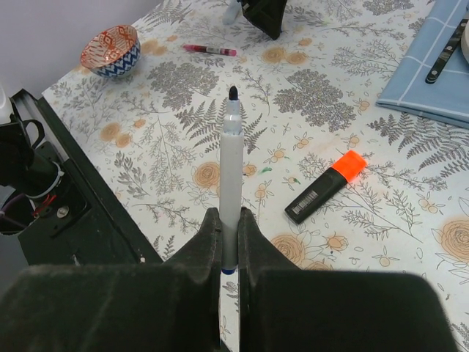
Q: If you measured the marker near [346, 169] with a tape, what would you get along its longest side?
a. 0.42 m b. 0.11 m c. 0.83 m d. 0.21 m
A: b.
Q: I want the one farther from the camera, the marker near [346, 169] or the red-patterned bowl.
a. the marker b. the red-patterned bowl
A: b.
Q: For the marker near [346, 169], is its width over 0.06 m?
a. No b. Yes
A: a.
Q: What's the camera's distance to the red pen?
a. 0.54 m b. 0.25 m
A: a.
